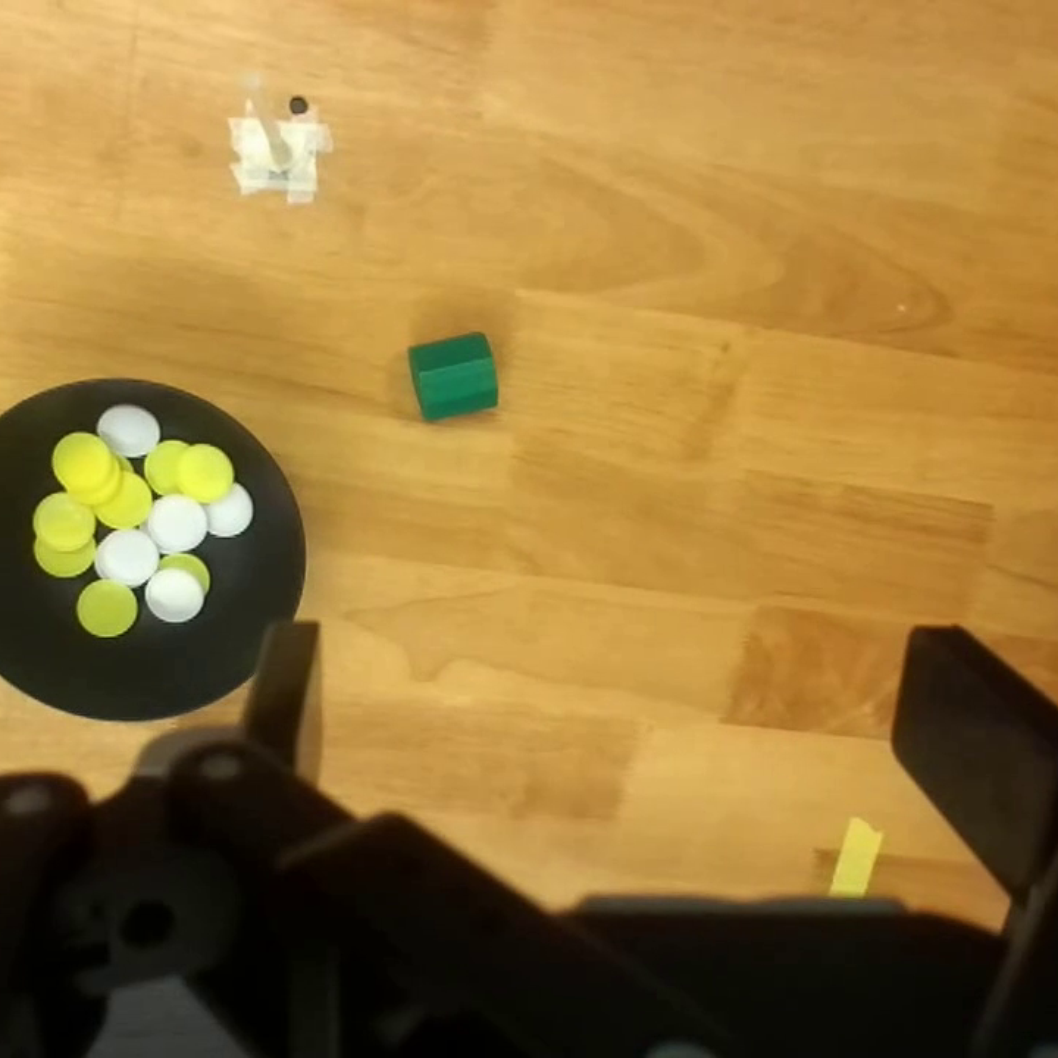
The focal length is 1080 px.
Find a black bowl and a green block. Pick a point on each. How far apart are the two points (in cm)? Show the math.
Black bowl: at (153, 673), depth ≈ 54.9 cm
Green block: at (453, 365), depth ≈ 52.3 cm
Difference in the image plane ≈ 21.5 cm
Depth difference = 54.9 − 52.3 = 2.6 cm
Straight-line distance = √(difference in the image plane² + depth difference²) = √(21.5² + 2.6²) = 21.7 cm
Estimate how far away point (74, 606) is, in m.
0.566
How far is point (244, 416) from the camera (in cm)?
55.8
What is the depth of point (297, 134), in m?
0.522
